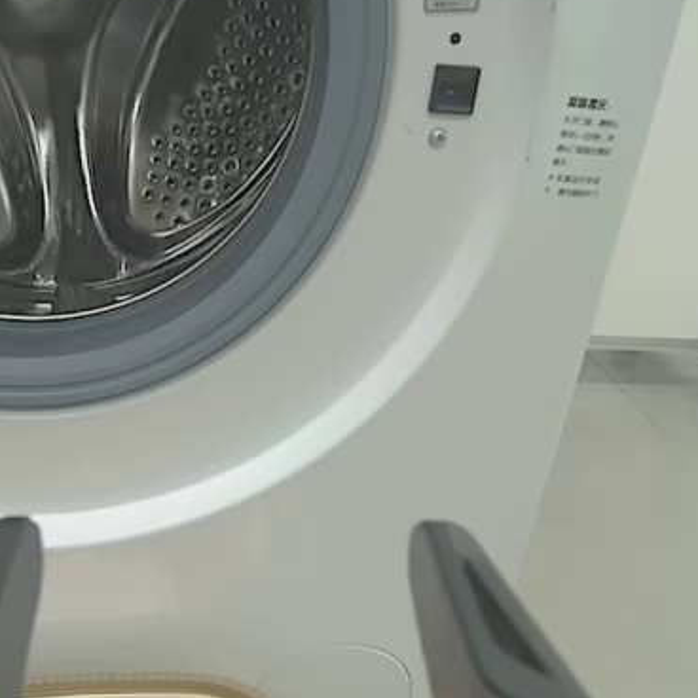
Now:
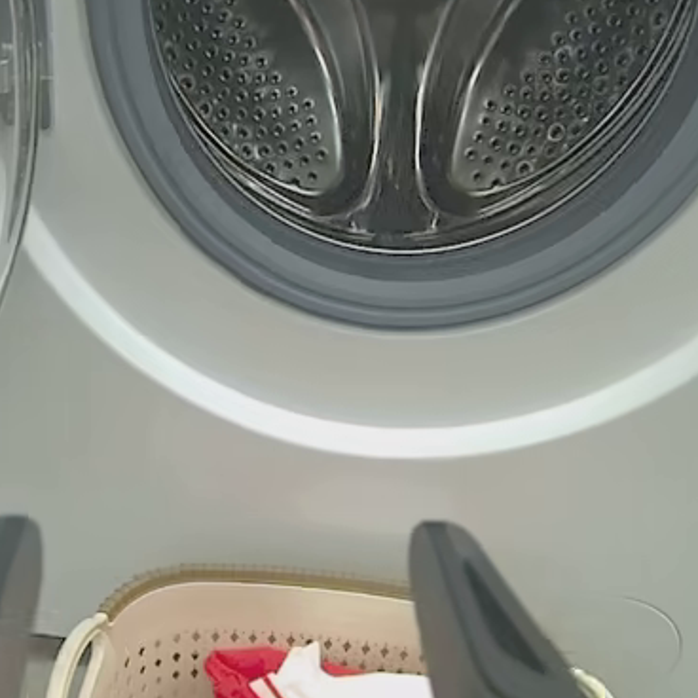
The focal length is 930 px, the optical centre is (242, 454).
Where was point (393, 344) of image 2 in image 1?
[54, 423]
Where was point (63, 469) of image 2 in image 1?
out of view
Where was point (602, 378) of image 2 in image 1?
[279, 430]
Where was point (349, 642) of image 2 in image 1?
out of view
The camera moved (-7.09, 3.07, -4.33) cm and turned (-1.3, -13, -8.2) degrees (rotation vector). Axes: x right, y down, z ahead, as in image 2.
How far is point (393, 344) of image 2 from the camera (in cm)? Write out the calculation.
Same point in image 1: (54, 423)
Lens distortion: small
With the camera's turn undone = (54, 423) rotated by (1.3, 13, 8.2) degrees = (274, 392)
Parallax in x = 274 - 393 = -119 px
Pixels from centre = 274 - 242 = 32 px
Depth = (focal length × move right - pixels from centre × move ahead) / parallax = (930 × (-7.09) - 32 × (-4.33)) / (-119) = (-6593.7 - (-138.56)) / (-119) = -6455.14 / (-119) = 54.2 cm
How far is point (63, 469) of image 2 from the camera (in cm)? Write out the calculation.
Same point in image 1: out of view, so can't triangulate
Estimated depth ≈ 60.2 cm
